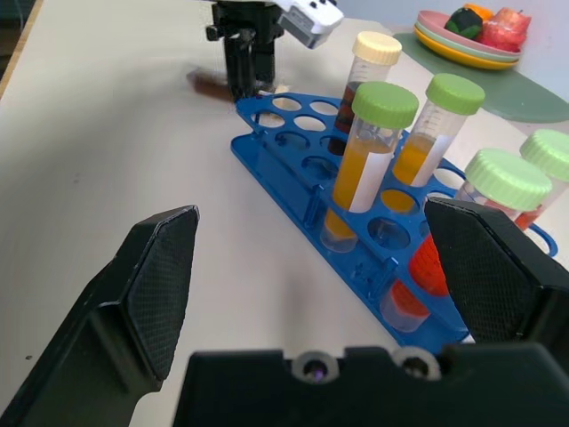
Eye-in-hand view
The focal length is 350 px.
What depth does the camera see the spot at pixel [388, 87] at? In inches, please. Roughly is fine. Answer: 8 inches
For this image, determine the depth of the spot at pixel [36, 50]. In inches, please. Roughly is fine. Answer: 15 inches
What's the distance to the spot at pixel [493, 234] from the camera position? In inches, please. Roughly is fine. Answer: 3 inches
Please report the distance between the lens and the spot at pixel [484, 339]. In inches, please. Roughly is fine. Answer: 3 inches
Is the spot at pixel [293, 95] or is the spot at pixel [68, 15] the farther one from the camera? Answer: the spot at pixel [68, 15]
